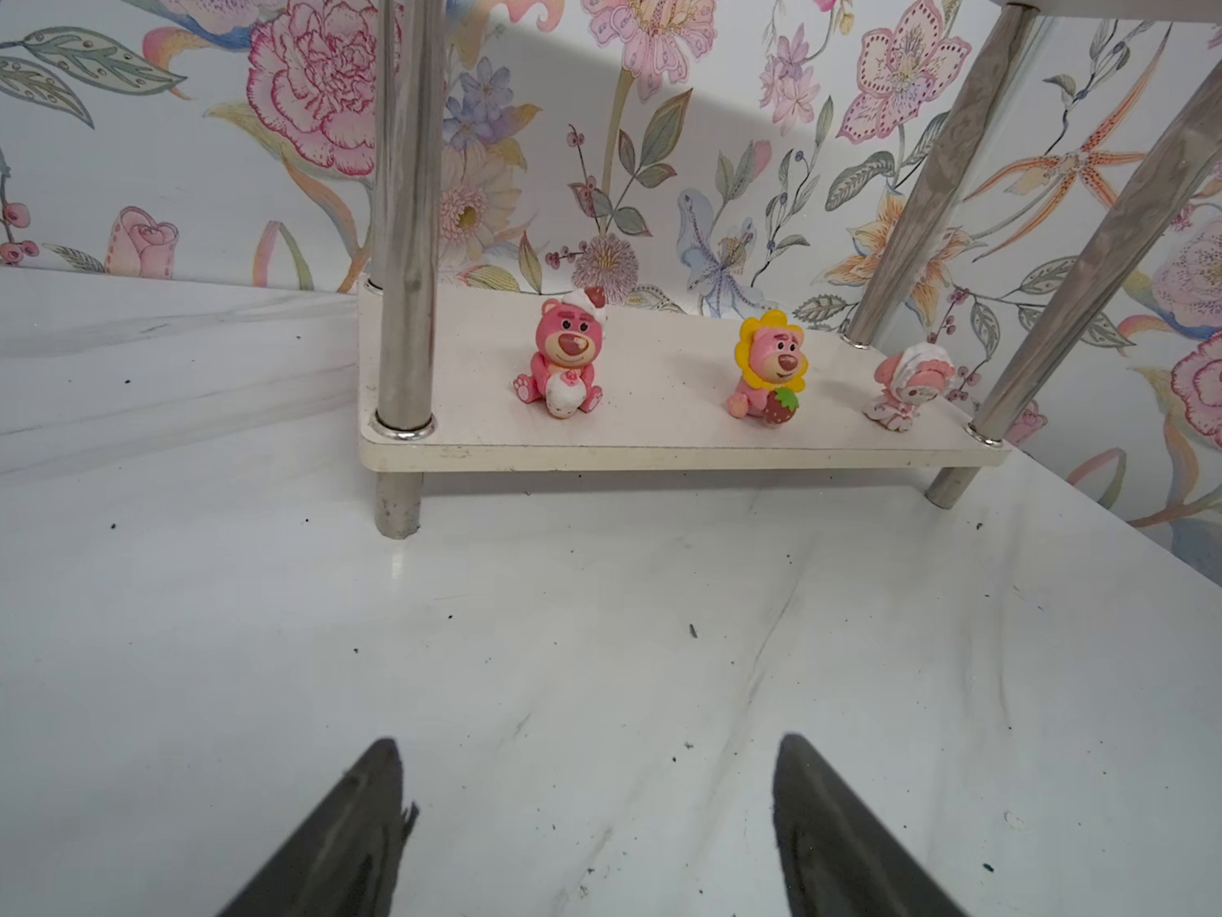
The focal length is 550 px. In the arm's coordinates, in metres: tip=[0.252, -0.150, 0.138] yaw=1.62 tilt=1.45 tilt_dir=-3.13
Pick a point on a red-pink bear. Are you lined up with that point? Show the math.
Red-pink bear: pixel (560, 369)
Going straight down, the gripper lands: below the image
Gap right in the image ≈ -0.003 m
Gap up in the image ≈ 0.227 m
Image right, in the arm's axes = (cos(yaw), sin(yaw)) = (cos(1.62), sin(1.62)) = (-0.049, 0.999)
Image up, in the arm's axes = (-sin(yaw), cos(yaw)) = (-0.999, -0.049)
Move = gap right · image right + gap up · image up = -0.003 · (-0.049, 0.999) + 0.227 · (-0.999, -0.049) = (-0.227, -0.014) m
Target = tip + move = (0.252, -0.150) + (-0.227, -0.014) = (0.025, -0.164) m
Distance to move = √((-0.227)² + (-0.014)²) = 0.227 m
Lined up (within 0.02 m)? 0.227 ≥ 0.02, so no
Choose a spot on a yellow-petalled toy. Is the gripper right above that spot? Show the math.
Yellow-petalled toy: pixel (767, 369)
Going straight down, the gripper lands: below the image
Gap right in the image ≈ 0.128 m
Gap up in the image ≈ 0.268 m
Image right, in the arm's axes = (cos(yaw), sin(yaw)) = (cos(1.62), sin(1.62)) = (-0.049, 0.999)
Image up, in the arm's axes = (-sin(yaw), cos(yaw)) = (-0.999, -0.049)
Move = gap right · image right + gap up · image up = 0.128 · (-0.049, 0.999) + 0.268 · (-0.999, -0.049) = (-0.274, 0.115) m
Target = tip + move = (0.252, -0.150) + (-0.274, 0.115) = (-0.022, -0.035) m
Distance to move = √((-0.274)² + 0.115²) = 0.297 m
Lined up (within 0.02 m)? 0.297 ≥ 0.02, so no
